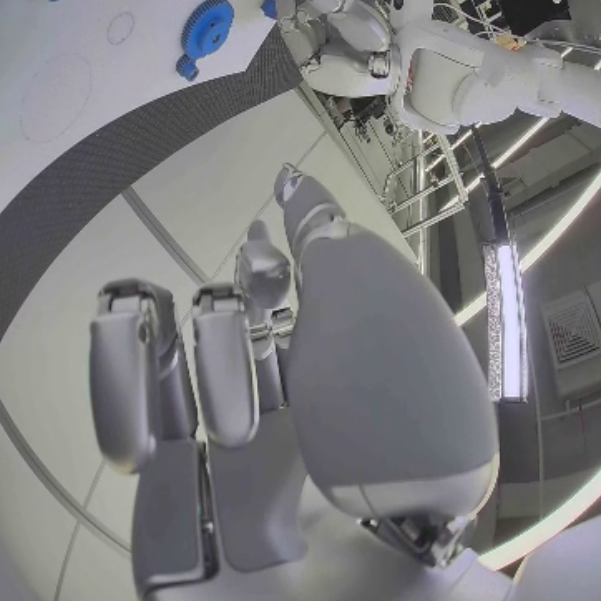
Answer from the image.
Need depth of pixel (x=497, y=361) from the camera. Give it in inches.
Approximately 18 in

nearer the camera? pixel (x=176, y=65) or pixel (x=153, y=143)
Pixel (x=176, y=65)

Of pixel (x=133, y=151) and pixel (x=216, y=37), which is a longer way from the camera?
Pixel (x=133, y=151)

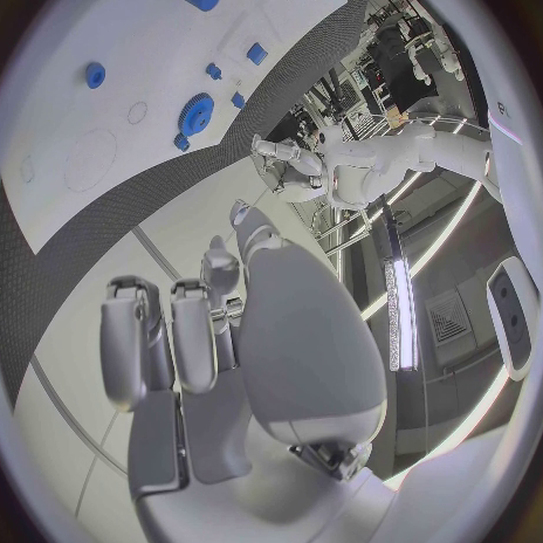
Need depth of pixel (x=233, y=148) from the camera. Give it in inches.
Approximately 18 in

nearer the camera? pixel (x=368, y=295) or pixel (x=228, y=109)
Pixel (x=228, y=109)

Of pixel (x=199, y=133) and pixel (x=220, y=160), which is a longer way from the camera?
Pixel (x=220, y=160)

